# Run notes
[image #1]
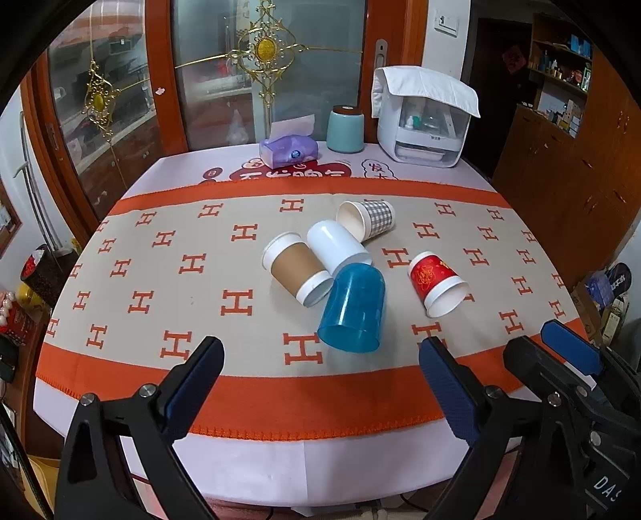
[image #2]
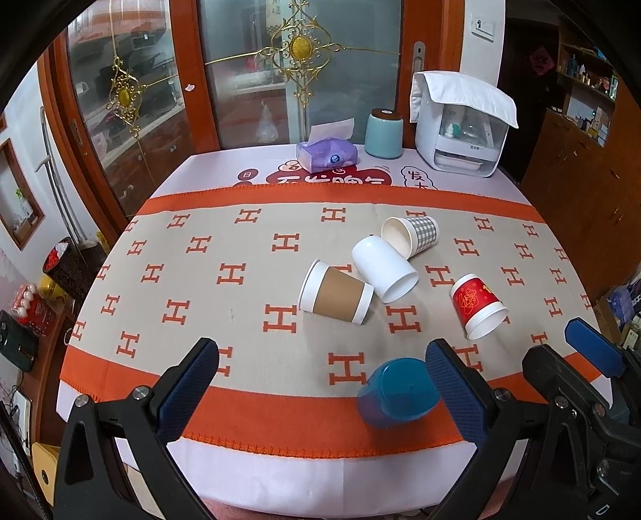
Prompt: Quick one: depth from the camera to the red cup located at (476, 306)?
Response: 27.8 centimetres

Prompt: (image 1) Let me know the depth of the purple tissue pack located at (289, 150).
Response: 57.6 centimetres

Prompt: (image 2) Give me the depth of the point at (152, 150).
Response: 125.5 centimetres

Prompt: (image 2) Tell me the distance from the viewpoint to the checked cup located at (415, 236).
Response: 35.6 centimetres

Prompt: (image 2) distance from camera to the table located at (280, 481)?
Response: 20.2 centimetres

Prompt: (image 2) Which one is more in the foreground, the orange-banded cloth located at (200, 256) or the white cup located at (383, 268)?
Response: the white cup

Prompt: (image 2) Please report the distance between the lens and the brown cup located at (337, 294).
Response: 29.8 centimetres

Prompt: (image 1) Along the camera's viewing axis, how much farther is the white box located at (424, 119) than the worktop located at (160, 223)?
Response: 11.0 centimetres

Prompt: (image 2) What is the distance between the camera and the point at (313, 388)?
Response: 27.7 centimetres

